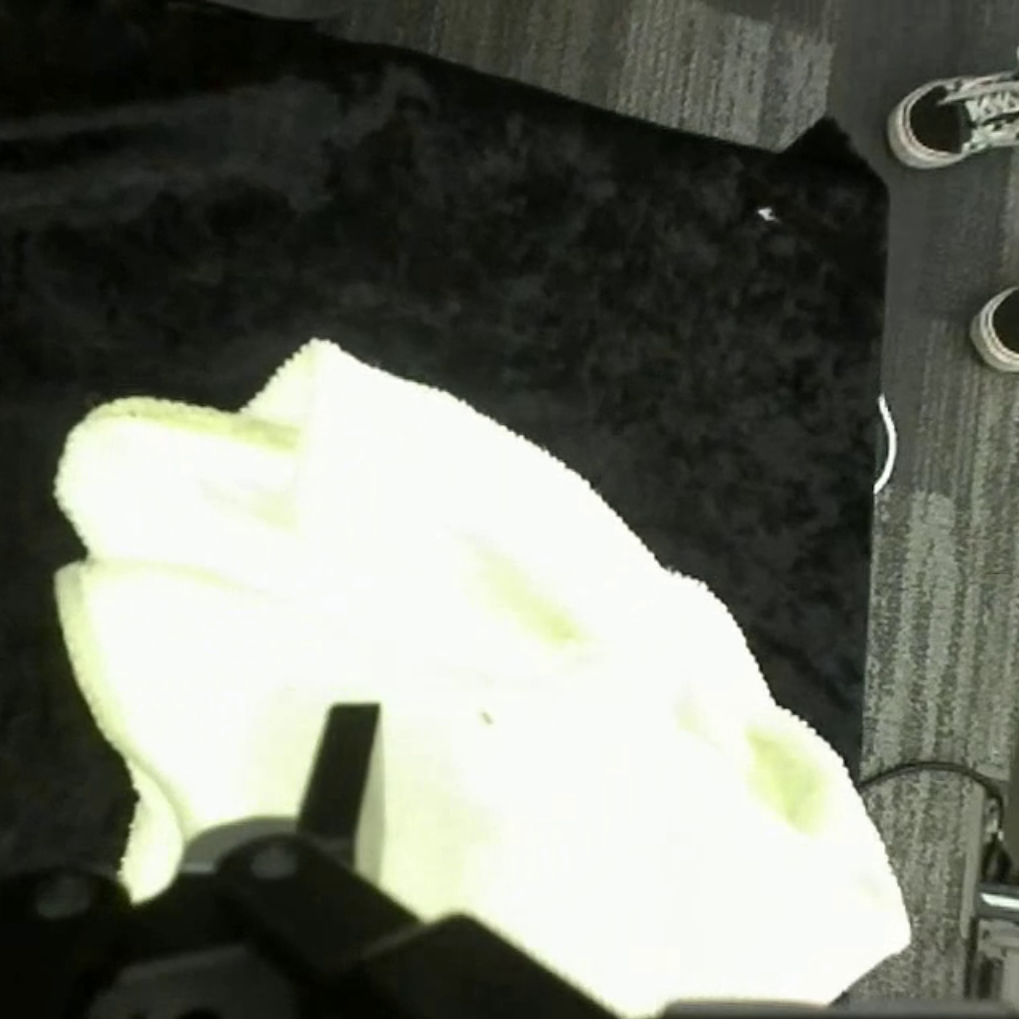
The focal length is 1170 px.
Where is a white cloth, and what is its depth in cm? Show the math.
Pixel: (351, 549)
Opposite edges: (58, 579), (844, 768)
Apparent size = √((844 − 58)² + (768 − 579)²) = 808 px
Physical size ≈ 15.6 cm
Depth = focal length × physical size ÷ apparent size = 1170 × 15.6 ÷ 808 = 22.6 cm
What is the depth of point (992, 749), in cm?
125.2
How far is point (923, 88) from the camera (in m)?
1.250
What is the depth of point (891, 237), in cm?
128.6
